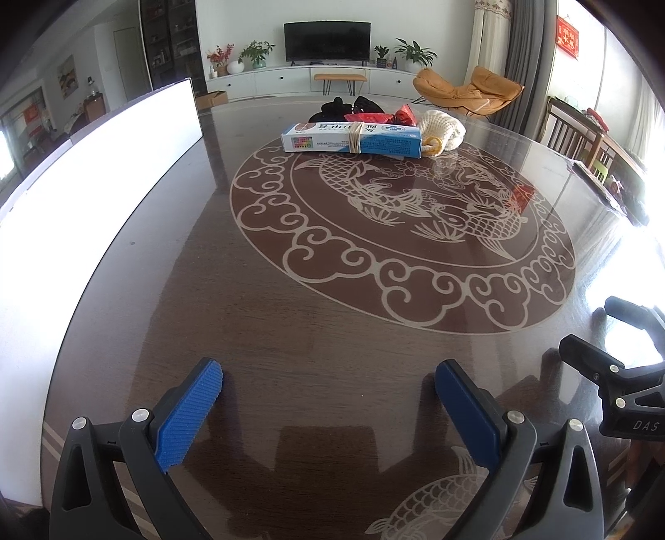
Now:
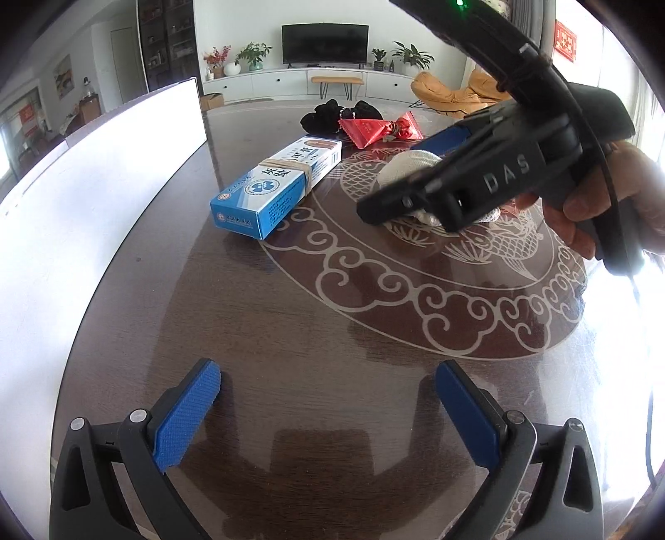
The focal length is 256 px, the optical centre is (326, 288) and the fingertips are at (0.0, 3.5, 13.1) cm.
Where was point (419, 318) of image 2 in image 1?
[379, 290]
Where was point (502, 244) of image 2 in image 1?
[479, 224]
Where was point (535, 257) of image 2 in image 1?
[515, 239]
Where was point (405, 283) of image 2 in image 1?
[368, 257]
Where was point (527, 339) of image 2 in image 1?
[499, 316]
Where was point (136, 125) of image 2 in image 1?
[134, 123]
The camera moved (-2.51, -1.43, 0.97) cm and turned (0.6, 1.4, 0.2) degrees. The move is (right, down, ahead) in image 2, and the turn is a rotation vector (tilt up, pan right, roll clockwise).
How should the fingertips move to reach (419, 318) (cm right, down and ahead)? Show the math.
Match in image 1: (379, 290)
Lens distortion: too large to triangulate
Estimated depth ≈ 13.5 cm
Right of the camera ≈ 5.2 cm
Down from the camera ≈ 1.7 cm
From the fingertips = (right, down, depth) - fingertips = (5.2, 1.7, 13.5) - (0.0, 3.5, 13.1) = (5.2, -1.8, 0.4) cm
Is that point where the fingertips would close? no
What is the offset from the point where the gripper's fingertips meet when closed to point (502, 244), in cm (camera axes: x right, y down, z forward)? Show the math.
Match in image 1: (479, 224)
Lens distortion: too large to triangulate
Estimated depth ≈ 17.6 cm
Right of the camera ≈ 14.9 cm
Down from the camera ≈ -3.7 cm
From the fingertips = (right, down, depth) - fingertips = (14.9, -3.7, 17.6) - (0.0, 3.5, 13.1) = (14.9, -7.2, 4.5) cm
Is that point where the fingertips would close? no
